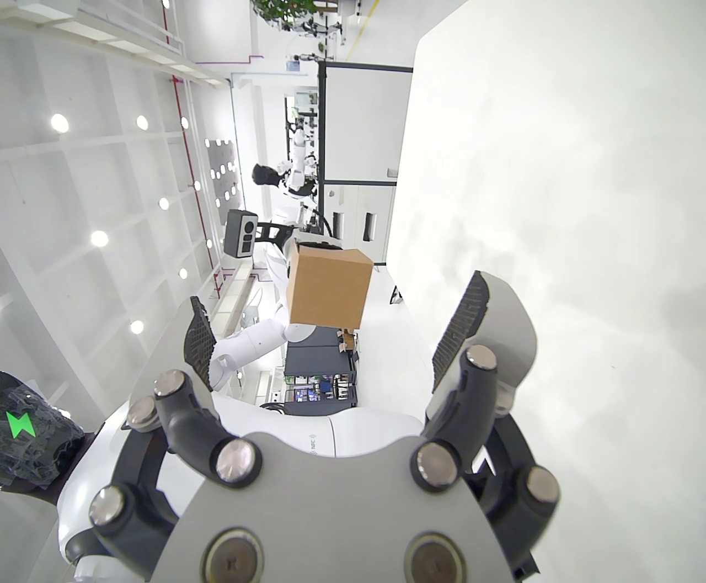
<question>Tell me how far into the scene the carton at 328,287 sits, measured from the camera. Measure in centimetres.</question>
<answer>28.5</answer>
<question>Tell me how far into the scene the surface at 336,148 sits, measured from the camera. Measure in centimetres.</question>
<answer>89.9</answer>
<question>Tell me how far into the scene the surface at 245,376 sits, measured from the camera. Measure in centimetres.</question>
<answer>593.9</answer>
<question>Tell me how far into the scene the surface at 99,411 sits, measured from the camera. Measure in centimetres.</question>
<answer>377.6</answer>
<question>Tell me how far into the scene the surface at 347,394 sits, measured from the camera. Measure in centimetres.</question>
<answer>480.5</answer>
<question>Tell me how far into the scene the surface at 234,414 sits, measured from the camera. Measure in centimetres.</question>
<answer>48.5</answer>
